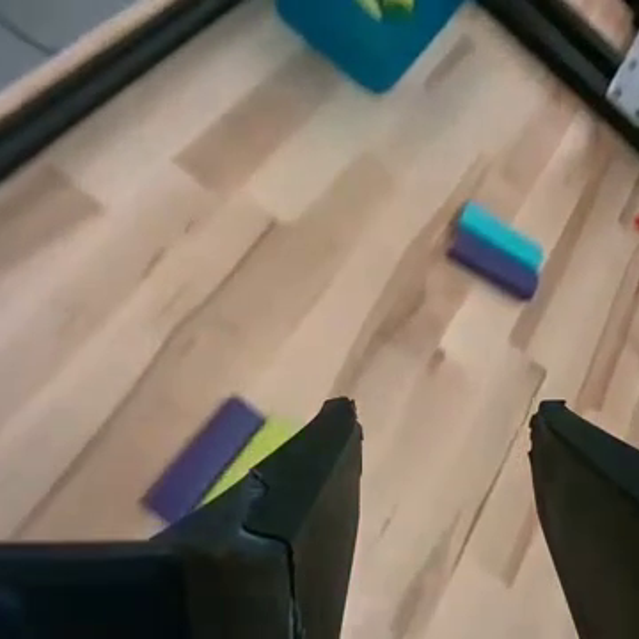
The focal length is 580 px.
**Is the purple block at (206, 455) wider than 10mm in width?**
Yes

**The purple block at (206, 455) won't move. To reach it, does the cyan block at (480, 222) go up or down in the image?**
Down

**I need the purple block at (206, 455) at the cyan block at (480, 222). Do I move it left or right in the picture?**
Right

